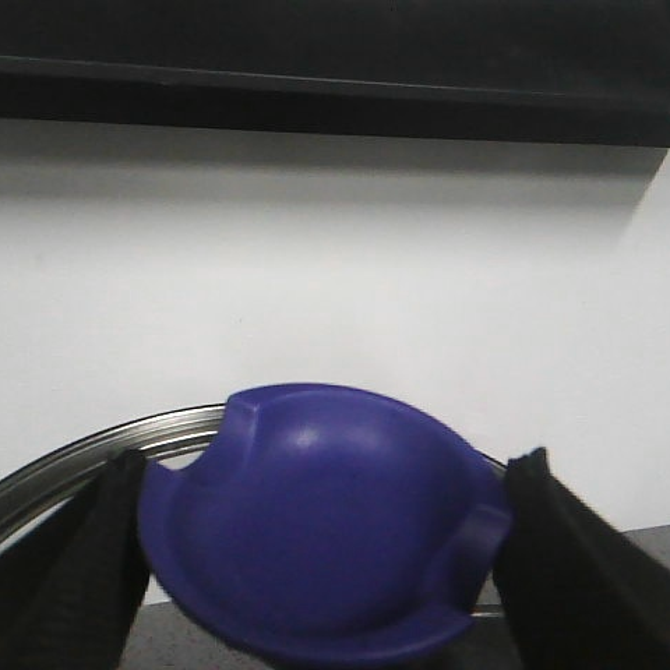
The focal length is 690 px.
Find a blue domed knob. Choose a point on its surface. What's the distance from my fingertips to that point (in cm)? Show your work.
Where the fingertips would meet: at (329, 503), depth: about 11.6 cm
Blue domed knob: at (335, 529), depth: about 11.8 cm
Forward = object depth - fingertip depth = 11.8 - 11.6 = 0.2 cm
Right of the fingertips: about 0.1 cm
Down from the fingertips: about 0.5 cm
Total distance = sqrt(forward^2 + right^2 + down^2) = sqrt(0.2^2 + 0.1^2 + 0.5^2) = 0.5 cm
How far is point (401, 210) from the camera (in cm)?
39.6
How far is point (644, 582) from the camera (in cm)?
7.7
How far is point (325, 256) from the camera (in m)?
0.391
